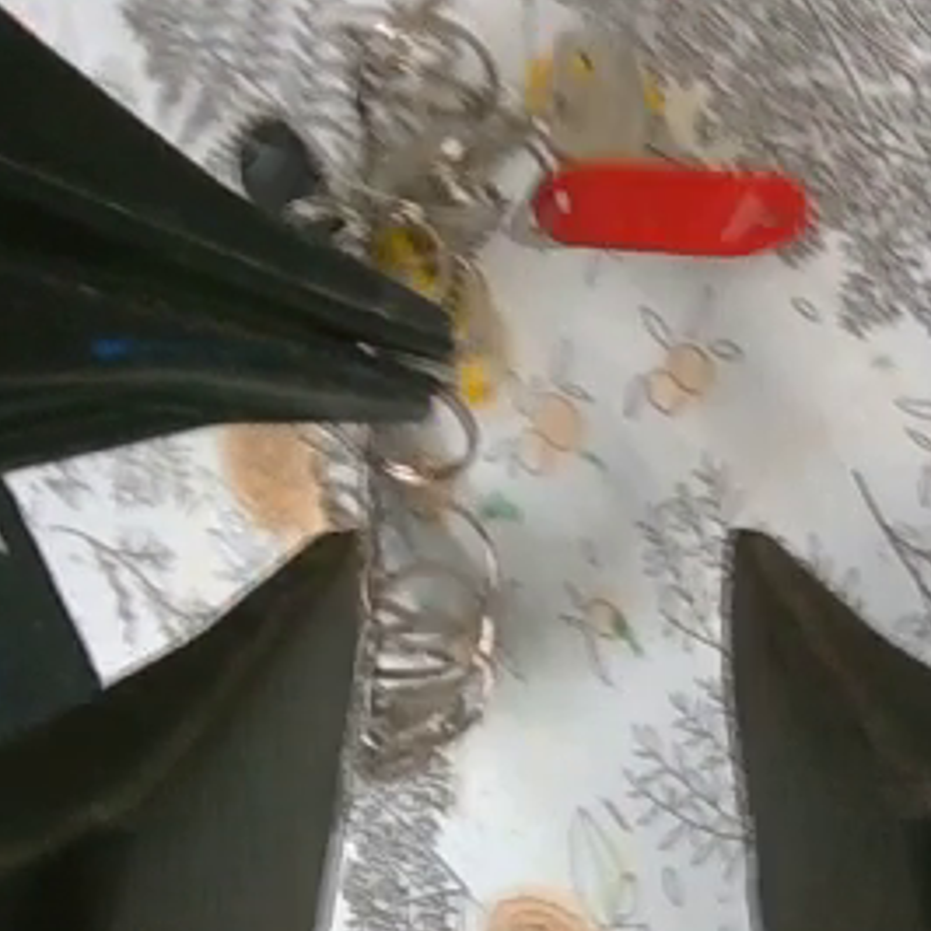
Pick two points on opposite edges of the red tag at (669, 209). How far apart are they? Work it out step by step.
Actual size ≈ 1.5 cm
Opposite edges: (666, 254), (673, 167)
Apparent size = √((673 − 666)² + (254 − 167)²) = 87 px
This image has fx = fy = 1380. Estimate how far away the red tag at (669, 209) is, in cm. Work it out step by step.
Distance = focal length × actual size ÷ apparent size = 1380 × 1.5 ÷ 87 = 23.8 cm
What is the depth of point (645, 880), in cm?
29.2
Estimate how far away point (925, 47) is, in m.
0.240
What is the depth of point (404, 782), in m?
0.339
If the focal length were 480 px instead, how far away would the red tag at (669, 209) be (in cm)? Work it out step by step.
Distance = focal length × actual size ÷ apparent size = 480 × 1.5 ÷ 87 = 8.3 cm
